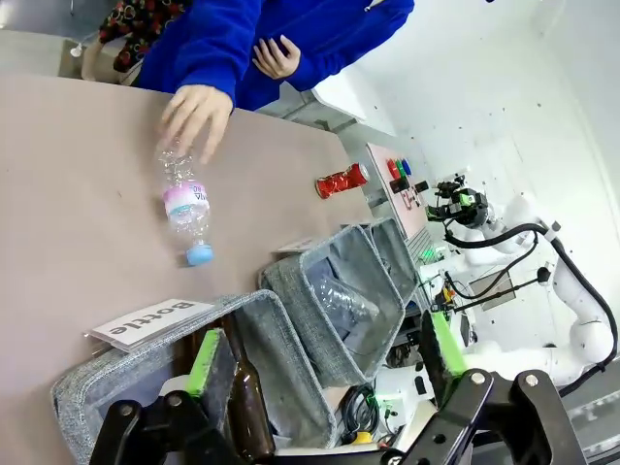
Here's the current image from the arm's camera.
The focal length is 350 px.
The camera is separated from the red can at pixel x=341, y=180 by 82.1 cm.
The range from the camera to the point at x=27, y=307 is 23.4 cm.
The image puts the point at x=360, y=235 at a depth of 72.5 cm.
